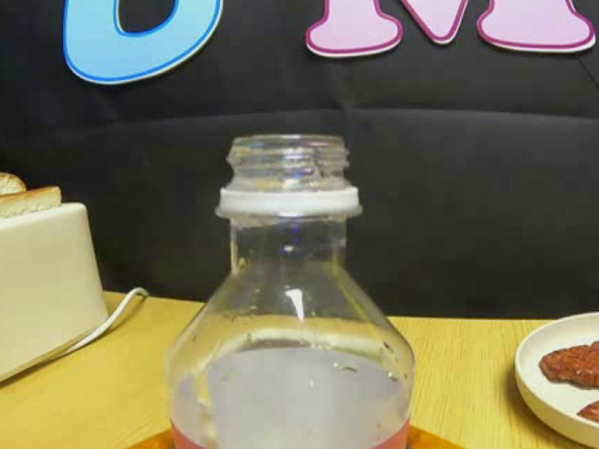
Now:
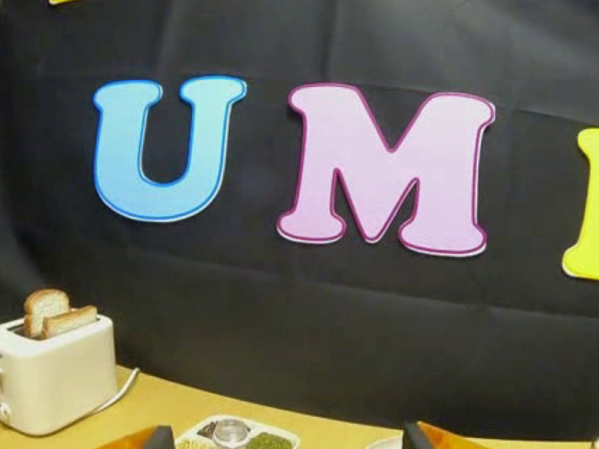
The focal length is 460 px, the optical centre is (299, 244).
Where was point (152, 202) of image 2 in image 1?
[136, 56]
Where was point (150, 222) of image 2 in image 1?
[137, 81]
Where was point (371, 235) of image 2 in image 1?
[439, 33]
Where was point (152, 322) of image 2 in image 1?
[153, 220]
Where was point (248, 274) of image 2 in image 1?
[278, 117]
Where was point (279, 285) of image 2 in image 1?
[325, 123]
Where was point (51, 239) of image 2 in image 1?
[27, 150]
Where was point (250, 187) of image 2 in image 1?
[261, 11]
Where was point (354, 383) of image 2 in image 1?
[457, 262]
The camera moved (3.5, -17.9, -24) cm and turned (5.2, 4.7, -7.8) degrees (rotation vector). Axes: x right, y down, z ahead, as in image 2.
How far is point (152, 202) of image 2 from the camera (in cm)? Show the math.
In image 1: (136, 56)
Lens distortion: too large to triangulate
Depth ≈ 80.9 cm
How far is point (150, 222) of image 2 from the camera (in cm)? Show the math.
In image 1: (137, 81)
Lens distortion: too large to triangulate
Depth ≈ 81.4 cm
